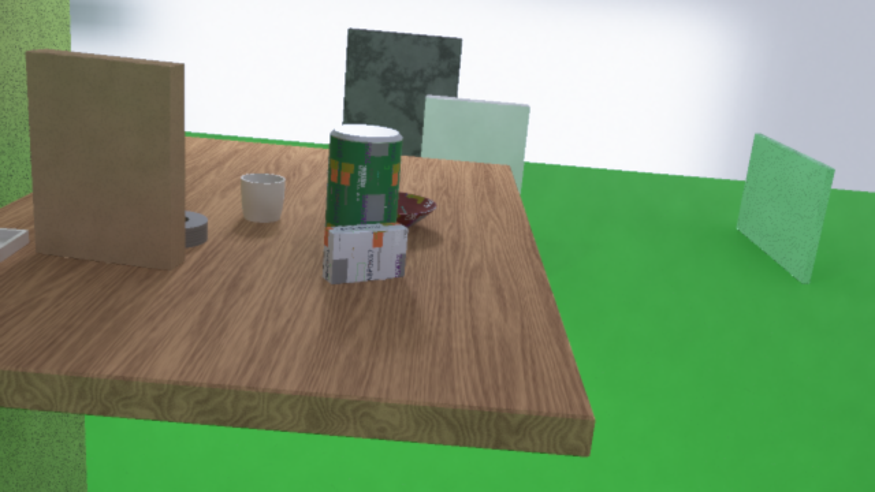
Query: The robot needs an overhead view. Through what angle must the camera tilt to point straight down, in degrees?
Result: 73 deg
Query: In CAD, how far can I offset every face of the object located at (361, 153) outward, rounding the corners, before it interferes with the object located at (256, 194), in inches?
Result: 4 inches
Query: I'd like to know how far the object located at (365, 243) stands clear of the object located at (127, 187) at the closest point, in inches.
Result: 5 inches
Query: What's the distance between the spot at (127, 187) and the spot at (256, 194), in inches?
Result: 7 inches
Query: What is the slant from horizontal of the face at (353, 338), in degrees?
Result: 0 deg
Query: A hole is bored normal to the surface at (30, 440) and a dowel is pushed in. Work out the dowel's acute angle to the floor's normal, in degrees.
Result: 90 deg
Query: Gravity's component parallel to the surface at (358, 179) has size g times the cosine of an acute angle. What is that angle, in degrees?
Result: 0 deg
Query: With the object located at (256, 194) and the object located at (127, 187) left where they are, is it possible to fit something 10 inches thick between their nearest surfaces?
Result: No
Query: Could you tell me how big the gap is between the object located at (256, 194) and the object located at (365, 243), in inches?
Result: 7 inches
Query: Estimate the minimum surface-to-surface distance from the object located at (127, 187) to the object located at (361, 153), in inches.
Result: 5 inches
